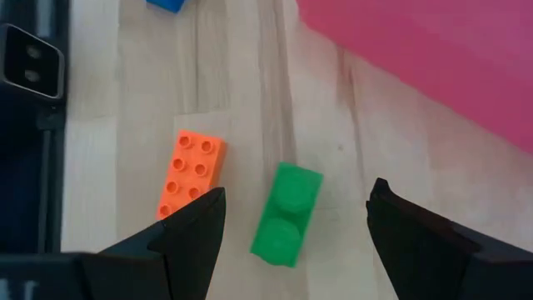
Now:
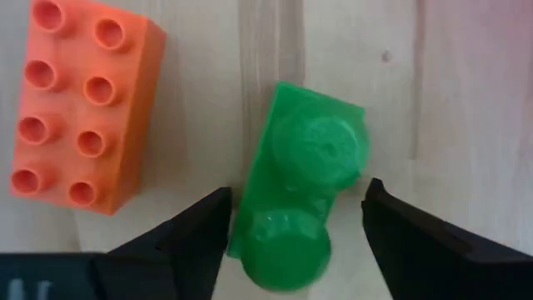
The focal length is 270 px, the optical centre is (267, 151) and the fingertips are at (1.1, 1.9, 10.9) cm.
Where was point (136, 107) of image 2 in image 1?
[213, 177]
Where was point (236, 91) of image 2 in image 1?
[261, 169]
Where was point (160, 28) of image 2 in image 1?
[225, 142]
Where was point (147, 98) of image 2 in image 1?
[218, 173]
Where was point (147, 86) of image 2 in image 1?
[219, 167]
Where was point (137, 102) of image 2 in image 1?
[214, 174]
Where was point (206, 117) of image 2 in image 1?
[245, 183]
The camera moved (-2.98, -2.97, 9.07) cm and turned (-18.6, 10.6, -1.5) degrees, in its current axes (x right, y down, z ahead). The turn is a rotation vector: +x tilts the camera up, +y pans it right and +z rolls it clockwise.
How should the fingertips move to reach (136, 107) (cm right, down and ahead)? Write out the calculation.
In image 1: (213, 177)
Lens distortion: small
With the camera's turn undone = (213, 177) rotated by (18.6, -10.6, 1.5) degrees = (156, 85)
Parallax in y = 85 - 107 = -22 px
Pixels from centre = 85 - 151 = -66 px
Depth = (focal length * move down - pixels from centre * move ahead) / parallax = (270 * (-2.97) - (-66) * 9.07) / (-22) = (-801.9 - (-598.62)) / (-22) = -203.28 / (-22) = 9.2 cm
Right of the camera = (x - centre x) * depth / focal length = (136 - 267) * 9.2 / 270 = -4.5 cm
Down from the camera = (y - centre y) * depth / focal length = (107 - 151) * 9.2 / 270 = -1.5 cm
From the fingertips = (right, down, depth) - fingertips = (-4.5, -1.5, 9.2) - (1.1, 1.9, 10.9) = (-5.6, -3.4, -1.7) cm
If I closed now, would that point be between the fingertips? no
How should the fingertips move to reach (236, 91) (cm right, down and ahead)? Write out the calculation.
In image 1: (261, 169)
Lens distortion: small
With the camera's turn undone = (261, 169) rotated by (18.6, -10.6, 1.5) degrees = (209, 78)
Parallax in x = 209 - 236 = -27 px
Pixels from centre = 209 - 267 = -58 px
Depth = (focal length * move right - pixels from centre * move ahead) / parallax = (270 * (-2.98) - (-58) * 9.07) / (-27) = (-804.6 - (-526.06)) / (-27) = -278.54 / (-27) = 10.3 cm
Right of the camera = (x - centre x) * depth / focal length = (236 - 267) * 10.3 / 270 = -1.2 cm
Down from the camera = (y - centre y) * depth / focal length = (91 - 151) * 10.3 / 270 = -2.3 cm
From the fingertips = (right, down, depth) - fingertips = (-1.2, -2.3, 10.3) - (1.1, 1.9, 10.9) = (-2.3, -4.2, -0.6) cm
If I closed now, would that point be between the fingertips? no
